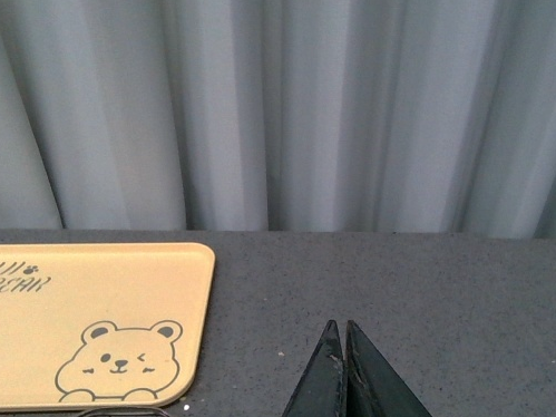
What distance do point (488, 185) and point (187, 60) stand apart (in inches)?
16.47

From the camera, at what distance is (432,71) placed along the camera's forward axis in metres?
0.508

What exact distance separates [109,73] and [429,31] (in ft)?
1.145

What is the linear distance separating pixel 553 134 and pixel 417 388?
1.169 ft

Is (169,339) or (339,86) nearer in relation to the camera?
(169,339)

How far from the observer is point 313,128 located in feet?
1.810

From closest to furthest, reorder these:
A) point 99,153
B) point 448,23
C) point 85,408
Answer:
point 85,408
point 448,23
point 99,153

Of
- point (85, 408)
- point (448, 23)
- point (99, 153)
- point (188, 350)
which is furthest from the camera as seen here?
point (99, 153)

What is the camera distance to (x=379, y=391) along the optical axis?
7.3 cm

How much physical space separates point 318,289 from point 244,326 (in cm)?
9.7

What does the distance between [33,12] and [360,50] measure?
345 mm

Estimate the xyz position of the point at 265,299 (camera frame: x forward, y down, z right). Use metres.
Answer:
(0.477, 0.098, -0.013)

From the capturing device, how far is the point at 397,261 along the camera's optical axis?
1.761ft

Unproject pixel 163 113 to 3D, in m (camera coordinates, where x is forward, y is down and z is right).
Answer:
(0.525, -0.110, -0.133)

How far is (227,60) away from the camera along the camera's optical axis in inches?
19.37

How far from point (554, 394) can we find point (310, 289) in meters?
0.249

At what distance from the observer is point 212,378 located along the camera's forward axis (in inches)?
15.07

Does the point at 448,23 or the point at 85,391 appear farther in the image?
the point at 448,23

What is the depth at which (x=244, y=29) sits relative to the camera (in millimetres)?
483

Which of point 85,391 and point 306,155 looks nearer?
point 85,391

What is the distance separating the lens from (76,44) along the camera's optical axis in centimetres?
47.1

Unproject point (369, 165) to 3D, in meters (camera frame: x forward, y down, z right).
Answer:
(0.584, -0.056, 0.120)

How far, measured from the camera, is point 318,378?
77mm
